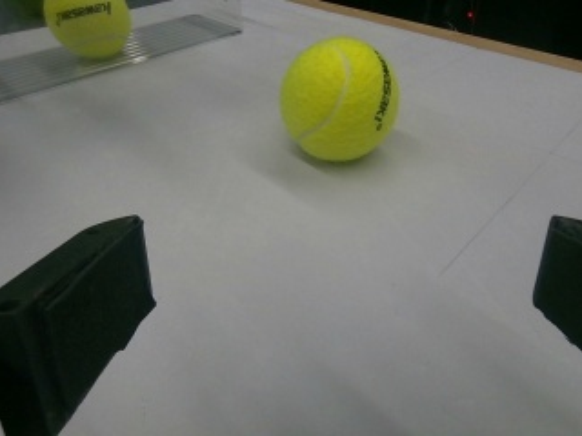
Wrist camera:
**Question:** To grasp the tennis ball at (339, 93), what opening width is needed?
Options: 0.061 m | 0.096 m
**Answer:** 0.061 m

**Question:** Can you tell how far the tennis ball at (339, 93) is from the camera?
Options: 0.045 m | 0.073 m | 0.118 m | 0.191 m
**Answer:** 0.191 m

